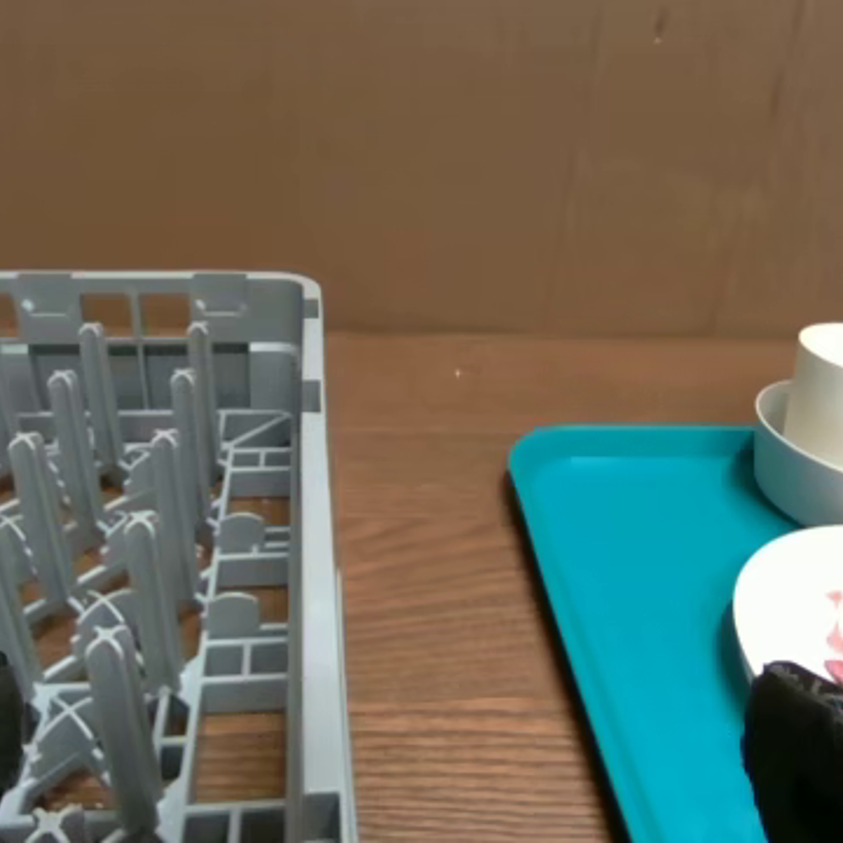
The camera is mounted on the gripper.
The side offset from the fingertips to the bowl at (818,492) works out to 21.8 centimeters to the right.
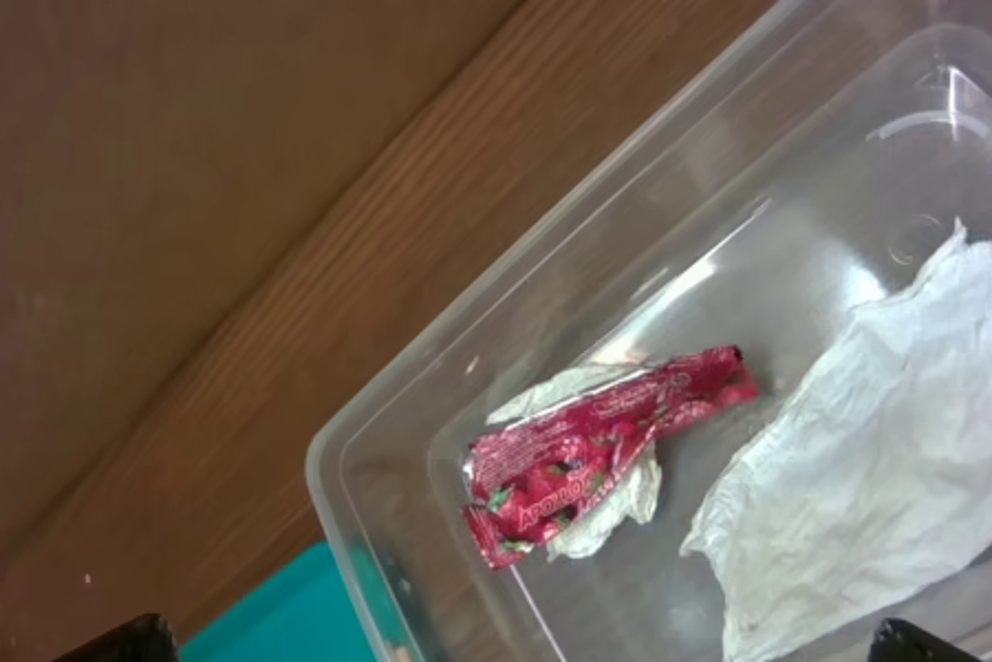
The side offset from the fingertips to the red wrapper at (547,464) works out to 1.2 centimeters to the right.
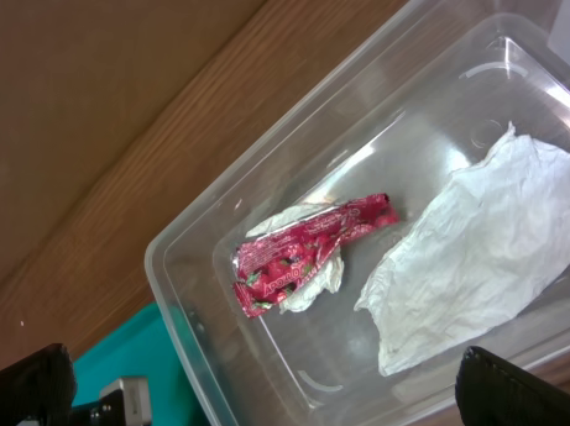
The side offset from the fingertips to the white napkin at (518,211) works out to 16.8 centimeters to the right.
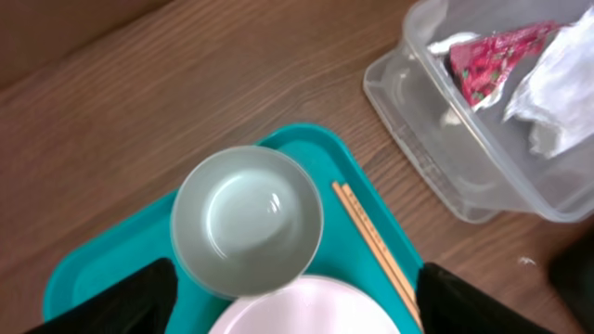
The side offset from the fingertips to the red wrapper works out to 17.4 centimeters to the right.
